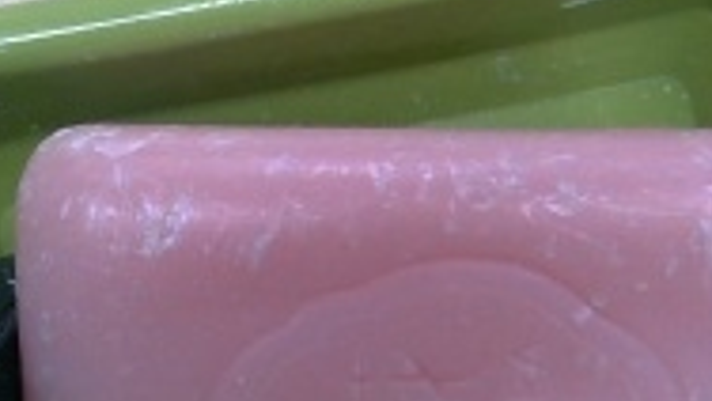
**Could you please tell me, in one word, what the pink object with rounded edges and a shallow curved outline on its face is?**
Soap

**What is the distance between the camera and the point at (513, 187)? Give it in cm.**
7.0

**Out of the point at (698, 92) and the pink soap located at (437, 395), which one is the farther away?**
point at (698, 92)

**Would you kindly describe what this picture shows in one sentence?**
A close-up shows a scuffed pink bar of soap with a curved impression on its face, in front of a glossy green surface.

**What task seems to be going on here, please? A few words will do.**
Possibly handling a bar of soap

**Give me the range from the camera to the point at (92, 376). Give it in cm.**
7.1

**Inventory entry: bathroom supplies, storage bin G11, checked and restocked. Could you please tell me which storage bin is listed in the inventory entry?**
The storage bin listed is G11.

